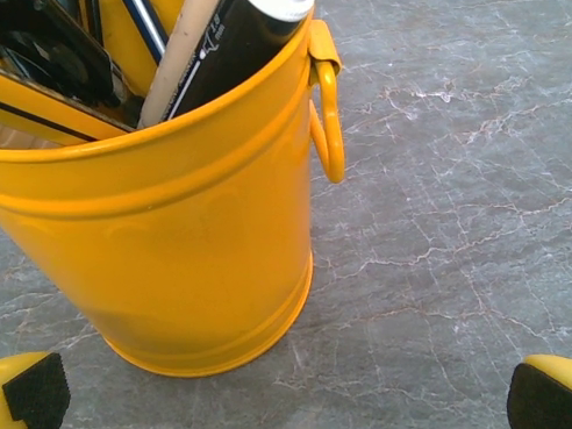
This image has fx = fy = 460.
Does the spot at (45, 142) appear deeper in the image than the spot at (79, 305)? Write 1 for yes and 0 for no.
0
